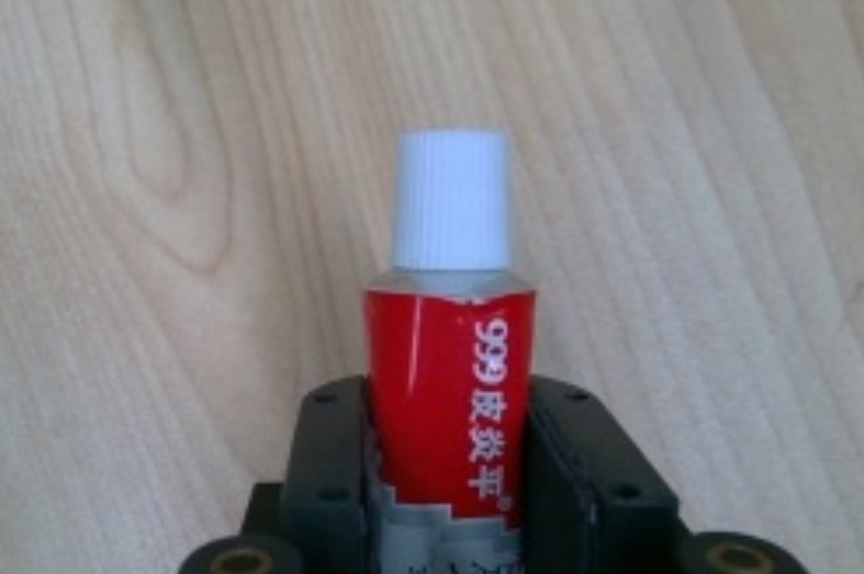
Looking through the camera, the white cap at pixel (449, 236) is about 8.4 cm away.
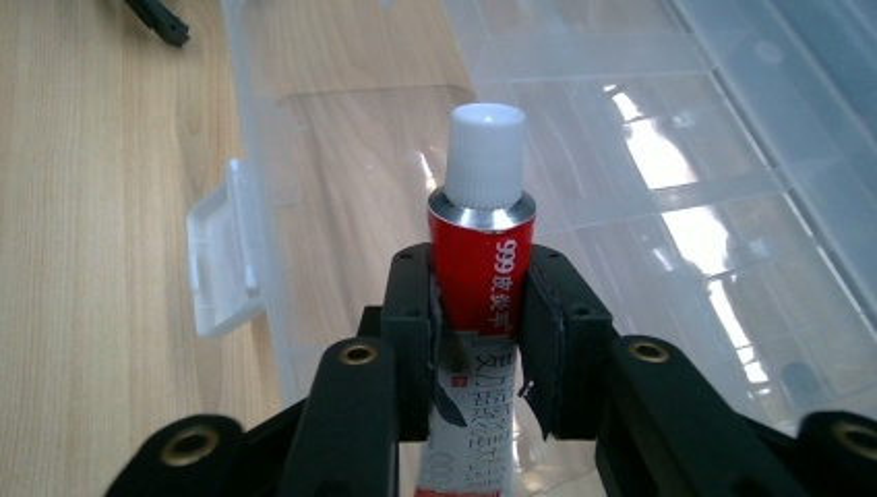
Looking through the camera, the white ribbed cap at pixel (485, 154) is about 8.2 cm away.
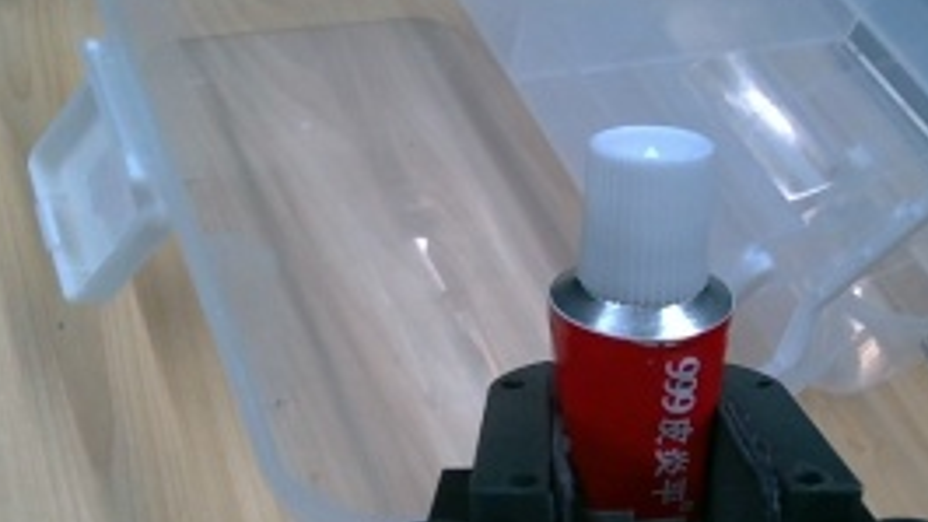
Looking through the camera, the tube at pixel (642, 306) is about 8.6 cm away.
